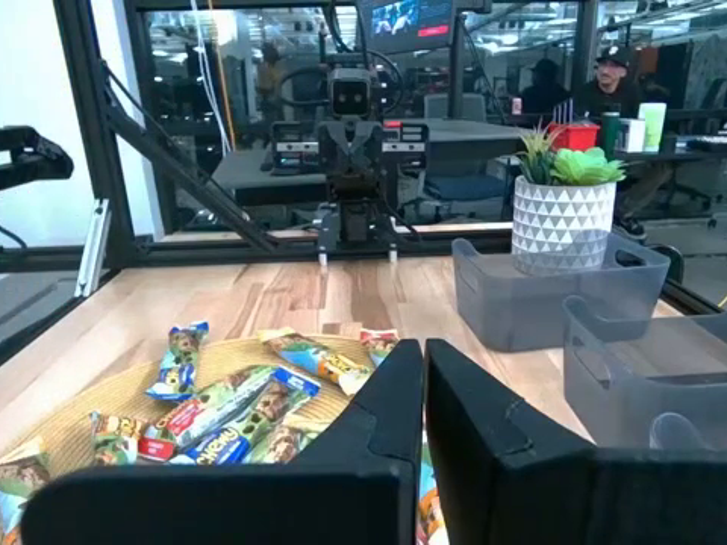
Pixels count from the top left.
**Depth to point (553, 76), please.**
3.229 m

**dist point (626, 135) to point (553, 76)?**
0.954 m

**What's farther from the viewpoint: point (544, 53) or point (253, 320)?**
Point (544, 53)

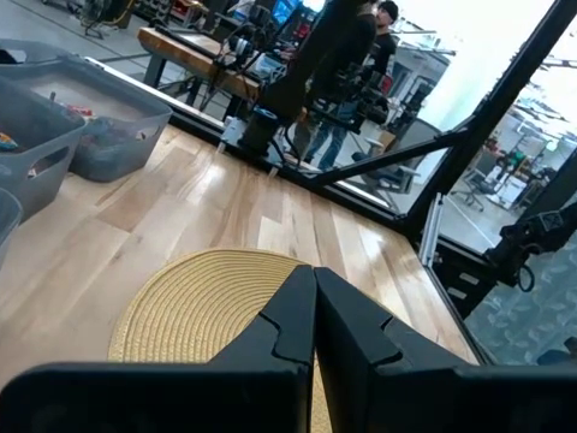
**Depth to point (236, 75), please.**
1.762 m

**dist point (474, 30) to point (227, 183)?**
3.930 m

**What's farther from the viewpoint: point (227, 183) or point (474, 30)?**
Point (474, 30)

